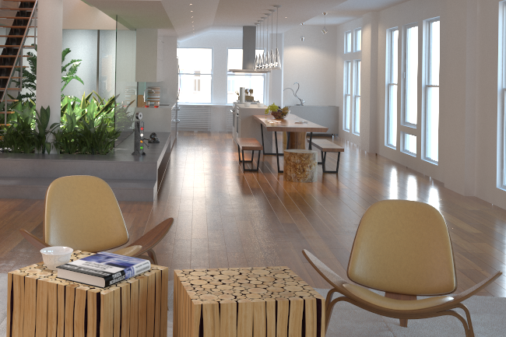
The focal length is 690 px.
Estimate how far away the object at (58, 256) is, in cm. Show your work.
Edge pixels: (40, 252), (72, 252)
Actual size ≈ 15.1 cm
Size in pixels = 72 − 40 = 32 px
Distance = focal length × actual size ÷ size in pixels = 690 × 15.1 ÷ 32 = 325.6 cm
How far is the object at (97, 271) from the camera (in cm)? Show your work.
Edge pixels: (56, 271), (150, 263)
Actual size ≈ 42.5 cm
Size in pixels = √((150 − 56)² + (271 − 263)²) = 94 px
Distance = focal length × actual size ÷ size in pixels = 690 × 42.5 ÷ 94 = 312.0 cm
